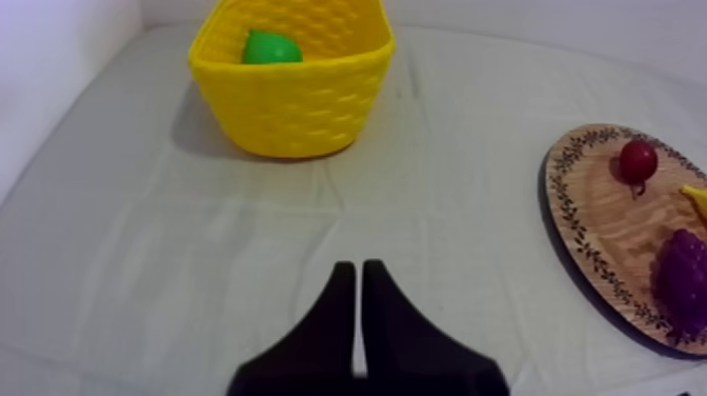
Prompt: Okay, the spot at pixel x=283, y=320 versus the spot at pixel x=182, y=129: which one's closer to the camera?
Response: I'd say the spot at pixel x=283, y=320.

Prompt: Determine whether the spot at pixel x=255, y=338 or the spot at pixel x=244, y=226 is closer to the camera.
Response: The spot at pixel x=255, y=338.

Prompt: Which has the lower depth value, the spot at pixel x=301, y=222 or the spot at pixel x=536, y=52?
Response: Pretty sure it's the spot at pixel x=301, y=222.

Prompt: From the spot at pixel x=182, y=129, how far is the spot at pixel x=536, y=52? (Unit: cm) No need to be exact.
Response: Best guess: 58 cm.

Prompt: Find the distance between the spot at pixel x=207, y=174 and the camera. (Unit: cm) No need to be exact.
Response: I'd say 40 cm.

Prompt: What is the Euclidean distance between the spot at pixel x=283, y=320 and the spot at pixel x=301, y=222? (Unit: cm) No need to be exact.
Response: It's about 10 cm.

